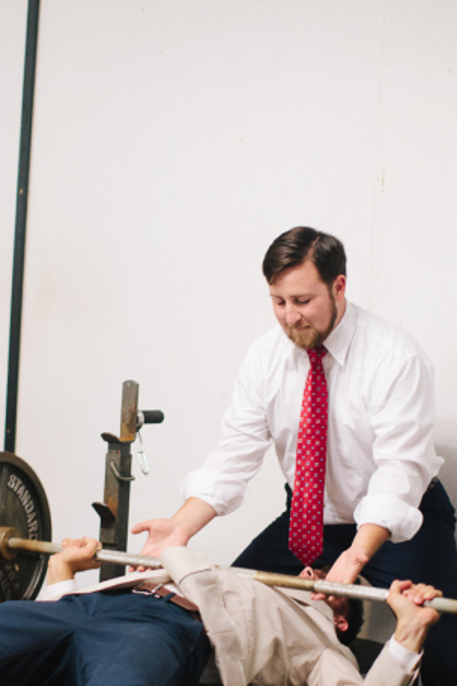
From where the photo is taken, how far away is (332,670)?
278cm

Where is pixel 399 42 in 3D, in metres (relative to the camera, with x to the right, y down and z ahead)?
(0.51, -0.89, 3.78)

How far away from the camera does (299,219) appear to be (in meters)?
3.92

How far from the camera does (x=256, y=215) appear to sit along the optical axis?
3995 millimetres

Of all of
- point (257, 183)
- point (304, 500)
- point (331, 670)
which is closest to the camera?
point (331, 670)

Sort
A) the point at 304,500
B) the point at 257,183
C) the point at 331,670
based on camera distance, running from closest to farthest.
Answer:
the point at 331,670 < the point at 304,500 < the point at 257,183

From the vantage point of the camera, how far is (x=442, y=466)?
3651 millimetres

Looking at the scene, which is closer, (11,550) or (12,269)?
(11,550)

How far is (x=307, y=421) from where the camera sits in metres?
3.36

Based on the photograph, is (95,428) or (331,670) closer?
(331,670)

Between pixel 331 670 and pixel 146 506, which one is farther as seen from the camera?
pixel 146 506

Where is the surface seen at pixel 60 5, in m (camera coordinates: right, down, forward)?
(-0.59, -1.18, 4.42)

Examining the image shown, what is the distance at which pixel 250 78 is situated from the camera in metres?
4.03

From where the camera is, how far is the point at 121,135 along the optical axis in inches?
168

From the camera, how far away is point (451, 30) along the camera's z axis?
12.1 feet

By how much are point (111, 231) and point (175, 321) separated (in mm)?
412

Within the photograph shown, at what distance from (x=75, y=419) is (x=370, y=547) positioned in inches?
62.7

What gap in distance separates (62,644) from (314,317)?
1.07m

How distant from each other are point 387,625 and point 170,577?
3.57ft

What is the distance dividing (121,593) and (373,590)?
24.8 inches

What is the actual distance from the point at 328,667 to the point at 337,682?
6cm

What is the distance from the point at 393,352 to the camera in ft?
10.7

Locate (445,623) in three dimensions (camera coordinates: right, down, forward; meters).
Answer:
(0.57, 0.73, 3.20)
